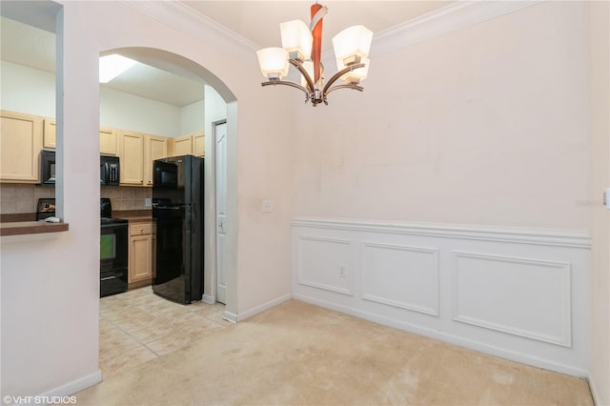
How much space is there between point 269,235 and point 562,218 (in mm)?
2471

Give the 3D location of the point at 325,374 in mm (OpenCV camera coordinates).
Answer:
(138, 1155, 1975)

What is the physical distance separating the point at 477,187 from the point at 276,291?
224 centimetres

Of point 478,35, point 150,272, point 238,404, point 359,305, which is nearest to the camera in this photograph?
point 238,404

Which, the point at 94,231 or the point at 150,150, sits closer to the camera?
the point at 94,231

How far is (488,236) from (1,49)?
504cm

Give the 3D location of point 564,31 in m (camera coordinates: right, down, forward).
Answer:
(1.76, -1.16, 1.99)

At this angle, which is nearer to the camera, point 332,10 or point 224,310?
point 332,10

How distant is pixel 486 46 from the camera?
7.45 feet

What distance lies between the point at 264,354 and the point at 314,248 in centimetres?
129

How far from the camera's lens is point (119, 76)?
3.80m

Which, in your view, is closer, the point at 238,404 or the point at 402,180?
the point at 238,404

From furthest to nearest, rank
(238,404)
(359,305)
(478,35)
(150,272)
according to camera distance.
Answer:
(150,272) → (359,305) → (478,35) → (238,404)

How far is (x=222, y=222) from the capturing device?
3303 mm

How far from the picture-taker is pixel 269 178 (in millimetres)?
3184

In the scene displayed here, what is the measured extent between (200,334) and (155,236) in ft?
5.23

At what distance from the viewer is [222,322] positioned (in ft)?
9.29

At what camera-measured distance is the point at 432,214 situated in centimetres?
252

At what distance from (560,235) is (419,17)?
2.01 meters

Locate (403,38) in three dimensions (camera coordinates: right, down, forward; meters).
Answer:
(0.89, -1.48, 2.64)

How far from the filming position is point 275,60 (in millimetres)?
1666

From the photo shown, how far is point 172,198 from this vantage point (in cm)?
346

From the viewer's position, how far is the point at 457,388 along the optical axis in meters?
1.82
